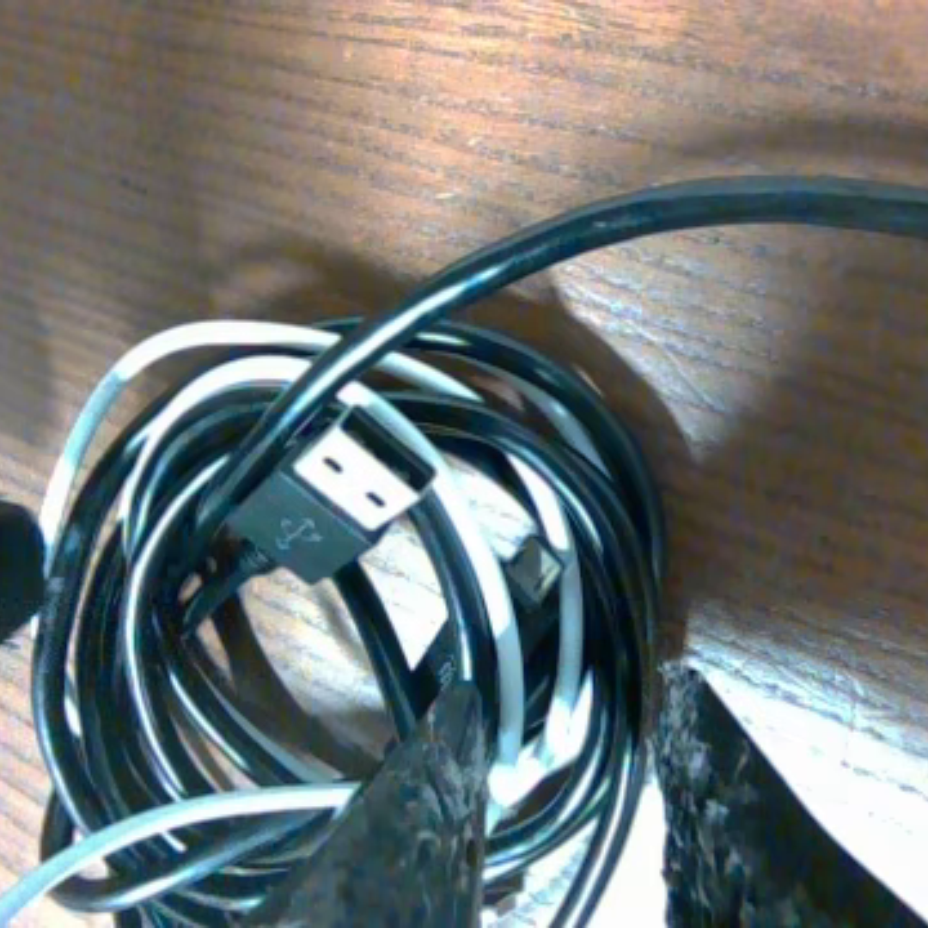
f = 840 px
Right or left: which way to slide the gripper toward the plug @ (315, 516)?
Left
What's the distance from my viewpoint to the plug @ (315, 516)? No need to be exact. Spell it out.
One hundred five millimetres
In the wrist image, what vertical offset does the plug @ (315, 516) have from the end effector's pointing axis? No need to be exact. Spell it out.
Up by twenty-one millimetres
